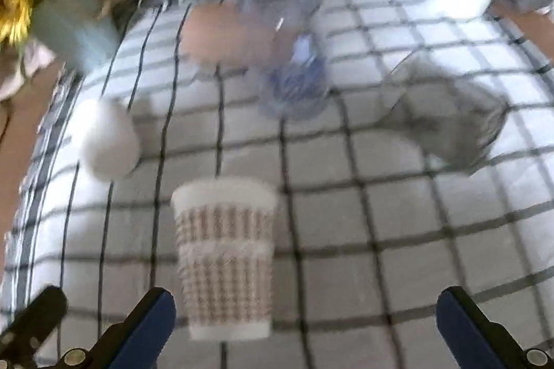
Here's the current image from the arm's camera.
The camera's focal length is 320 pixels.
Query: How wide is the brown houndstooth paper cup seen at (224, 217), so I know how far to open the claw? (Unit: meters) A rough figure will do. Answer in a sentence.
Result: The brown houndstooth paper cup seen at (224, 217) is approximately 0.06 meters in width.
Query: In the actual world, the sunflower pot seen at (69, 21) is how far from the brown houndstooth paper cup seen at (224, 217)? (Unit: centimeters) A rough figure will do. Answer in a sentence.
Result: Measured point to point, the sunflower pot seen at (69, 21) and the brown houndstooth paper cup seen at (224, 217) are 39 centimeters apart.
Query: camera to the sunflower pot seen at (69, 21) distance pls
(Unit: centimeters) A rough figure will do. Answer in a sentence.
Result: From where the picture was taken, the sunflower pot seen at (69, 21) is about 30 centimeters away.
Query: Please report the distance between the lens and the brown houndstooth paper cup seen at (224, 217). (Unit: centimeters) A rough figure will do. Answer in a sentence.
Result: The distance between the lens and the brown houndstooth paper cup seen at (224, 217) is 18 centimeters.
